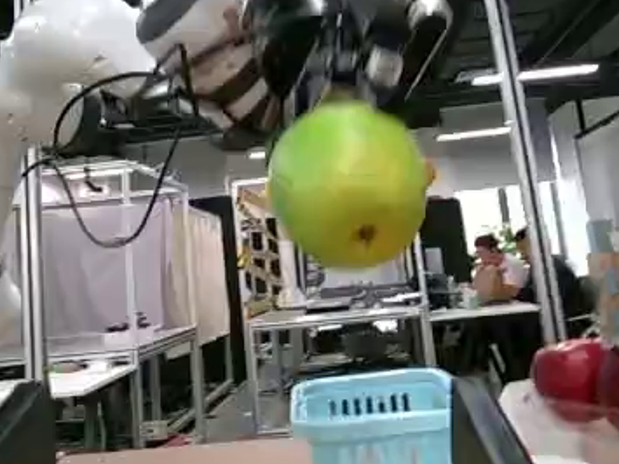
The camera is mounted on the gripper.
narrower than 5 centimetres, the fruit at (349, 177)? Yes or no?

No.

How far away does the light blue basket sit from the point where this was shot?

Approximately 75.6 centimetres.

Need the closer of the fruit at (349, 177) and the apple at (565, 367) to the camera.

The fruit.

